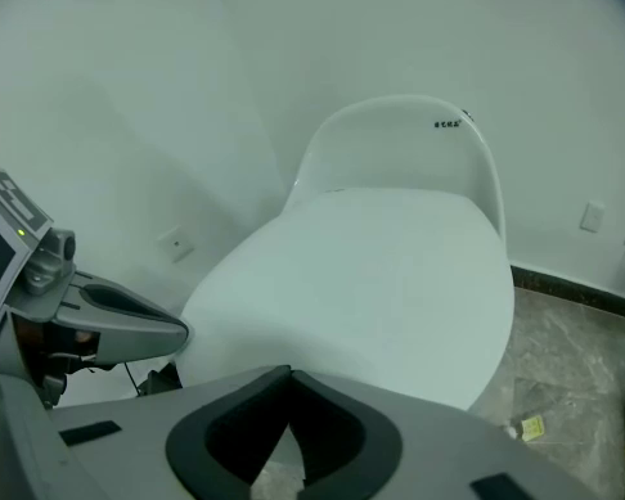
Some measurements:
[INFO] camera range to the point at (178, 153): 0.51 meters
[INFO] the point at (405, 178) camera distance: 0.34 meters
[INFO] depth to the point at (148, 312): 0.12 meters
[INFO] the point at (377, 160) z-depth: 0.36 meters
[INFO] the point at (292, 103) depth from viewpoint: 0.67 meters
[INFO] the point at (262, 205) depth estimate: 0.83 meters
